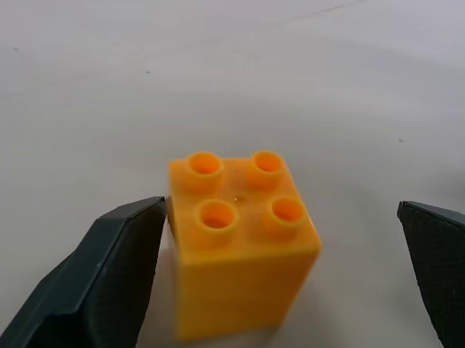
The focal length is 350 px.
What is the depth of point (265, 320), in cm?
10.3
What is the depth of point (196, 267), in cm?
7.8
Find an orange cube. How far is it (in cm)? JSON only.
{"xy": [243, 243], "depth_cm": 8.3}
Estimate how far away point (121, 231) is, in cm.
7.2
